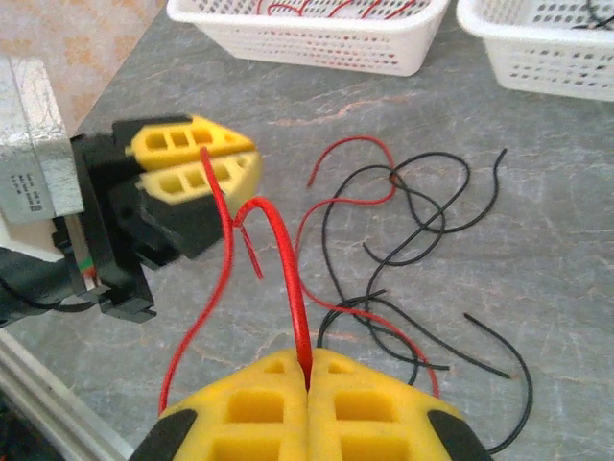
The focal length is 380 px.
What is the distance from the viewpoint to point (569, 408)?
26.7 centimetres

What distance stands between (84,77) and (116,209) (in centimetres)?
66.1

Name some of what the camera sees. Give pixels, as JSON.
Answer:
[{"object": "red cable", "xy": [285, 260]}, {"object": "black cables", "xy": [422, 216]}]

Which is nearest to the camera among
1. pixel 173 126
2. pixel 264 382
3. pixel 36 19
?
pixel 264 382

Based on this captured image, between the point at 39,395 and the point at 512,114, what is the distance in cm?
59.8

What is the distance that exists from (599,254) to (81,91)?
801 millimetres

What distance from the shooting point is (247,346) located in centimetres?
36.9

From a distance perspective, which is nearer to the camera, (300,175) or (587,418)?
(587,418)

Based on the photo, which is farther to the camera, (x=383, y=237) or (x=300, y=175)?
(x=300, y=175)

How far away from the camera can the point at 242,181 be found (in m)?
0.19

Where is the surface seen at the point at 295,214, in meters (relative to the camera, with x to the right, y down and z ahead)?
(-0.016, -0.014, 0.409)

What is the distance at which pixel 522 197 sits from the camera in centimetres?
33.5

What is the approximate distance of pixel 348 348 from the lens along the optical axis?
0.34 m

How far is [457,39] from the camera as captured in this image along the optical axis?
0.43m

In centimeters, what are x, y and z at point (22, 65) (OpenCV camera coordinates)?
(-9.2, -5.1, 11.8)

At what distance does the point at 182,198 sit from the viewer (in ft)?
0.57

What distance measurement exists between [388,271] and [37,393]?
42.3 centimetres

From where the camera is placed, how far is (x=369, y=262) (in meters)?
0.36
